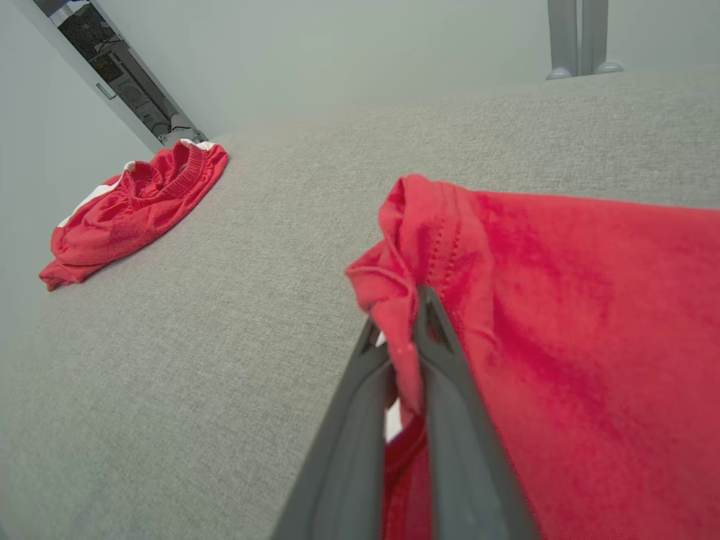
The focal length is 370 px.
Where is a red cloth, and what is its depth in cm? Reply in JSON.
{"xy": [124, 218], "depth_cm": 36.3}
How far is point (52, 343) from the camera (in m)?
0.345
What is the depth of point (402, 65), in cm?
67.2
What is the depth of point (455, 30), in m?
0.588
